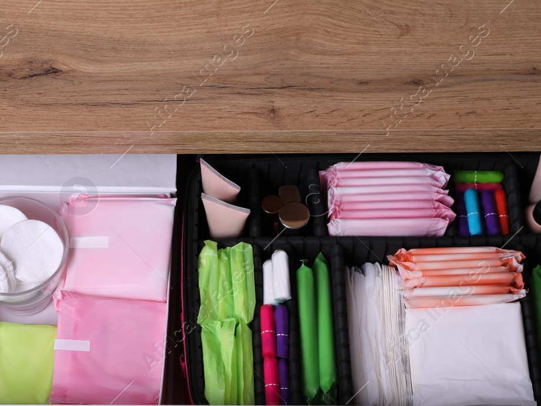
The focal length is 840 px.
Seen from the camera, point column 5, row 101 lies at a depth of 589 millimetres.
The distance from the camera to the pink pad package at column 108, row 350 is 665 millimetres.
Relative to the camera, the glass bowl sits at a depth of 662 millimetres.
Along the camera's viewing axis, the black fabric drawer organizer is 668 millimetres out.
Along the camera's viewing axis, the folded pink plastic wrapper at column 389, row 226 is 669 millimetres out.
